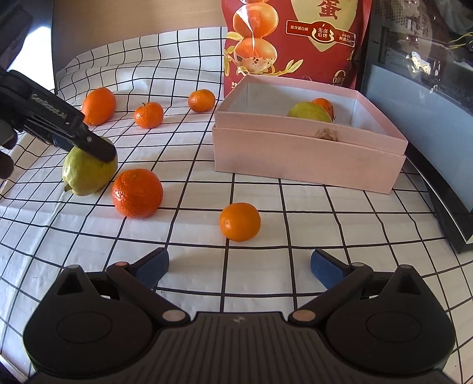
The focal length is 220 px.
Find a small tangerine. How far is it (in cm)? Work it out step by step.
Position in the image: (240, 221)
Edges: (219, 222), (260, 222)
Size in pixels = 260 - 219 = 41 px
Actual size ~ 3.0 cm
Depth = focal length * actual size / size in pixels = 220 * 3.0 / 41 = 16.1 cm
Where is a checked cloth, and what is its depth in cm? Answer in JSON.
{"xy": [296, 224], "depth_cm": 18.0}
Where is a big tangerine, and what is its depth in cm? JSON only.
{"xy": [137, 193], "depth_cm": 16.5}
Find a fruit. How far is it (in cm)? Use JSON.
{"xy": [86, 173], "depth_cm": 17.6}
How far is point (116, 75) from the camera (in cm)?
37.5
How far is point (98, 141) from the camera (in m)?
0.160
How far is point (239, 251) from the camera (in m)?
0.162
